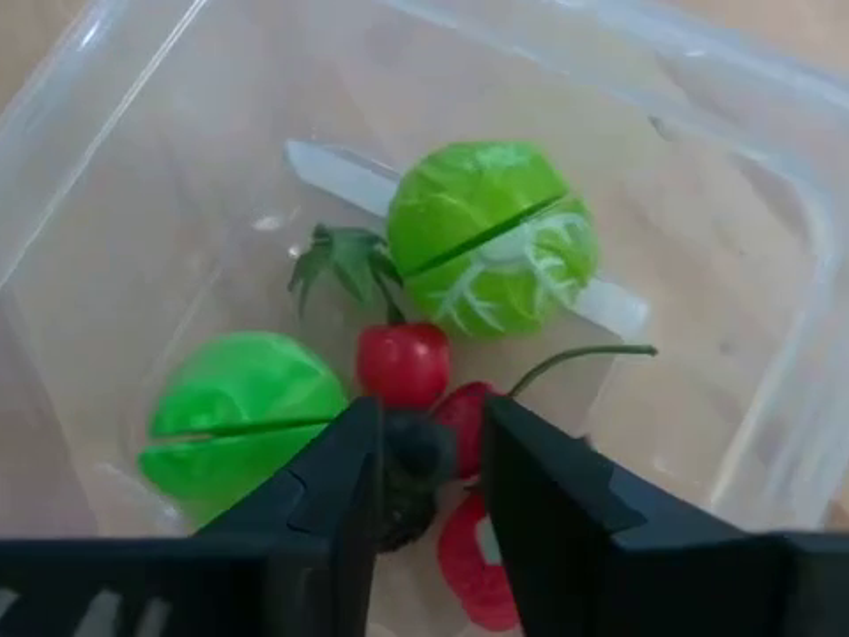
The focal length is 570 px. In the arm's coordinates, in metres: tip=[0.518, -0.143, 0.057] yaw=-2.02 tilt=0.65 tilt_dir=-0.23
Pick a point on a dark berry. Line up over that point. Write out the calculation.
Dark berry: at (414, 450)
Spot straight below the gripper: (442, 427)
Gap right in the picture ≈ -0.006 m
Gap up in the picture ≈ -0.005 m
Picture right, in the arm's axes = (cos(yaw), sin(yaw)) = (cos(-2.02), sin(-2.02)) = (-0.434, -0.901)
Picture up, in the arm's axes = (-sin(yaw), cos(yaw)) = (0.901, -0.434)
Move = gap right × picture right + gap up × picture up = -0.006 × (-0.434, -0.901) + (-0.005) × (0.901, -0.434) = (-0.002, 0.008) m
New position = tip + move = (0.518, -0.143) + (-0.002, 0.008) = (0.516, -0.135) m
Distance to move = √((-0.002)² + 0.008²) = 0.008 m
Lined up before the move (within 0.02 m)? 0.008 < 0.02, so yes
